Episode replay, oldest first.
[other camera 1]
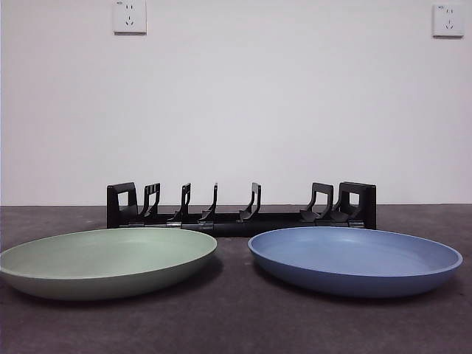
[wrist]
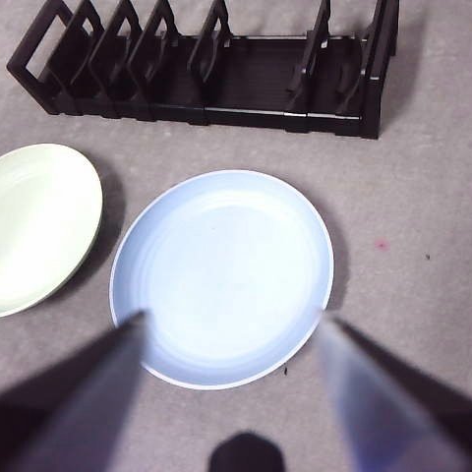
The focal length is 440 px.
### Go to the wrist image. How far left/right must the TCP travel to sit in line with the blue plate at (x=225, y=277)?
14 mm to the left

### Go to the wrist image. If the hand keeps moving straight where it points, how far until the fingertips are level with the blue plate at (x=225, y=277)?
247 mm

